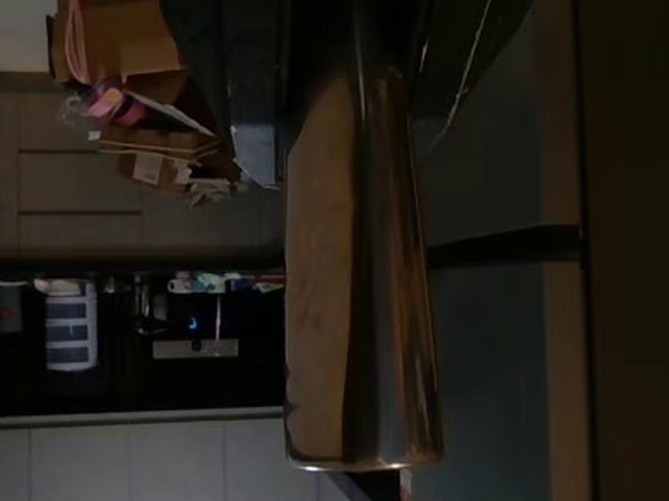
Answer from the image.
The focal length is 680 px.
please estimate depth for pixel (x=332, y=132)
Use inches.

About 2.8in.

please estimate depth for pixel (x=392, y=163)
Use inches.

About 2.8in.

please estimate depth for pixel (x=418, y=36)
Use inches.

About 2.9in.

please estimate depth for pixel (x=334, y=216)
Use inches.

About 2.7in.

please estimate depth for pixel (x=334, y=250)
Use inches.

About 2.7in.

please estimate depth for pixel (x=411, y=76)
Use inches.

About 3.0in.

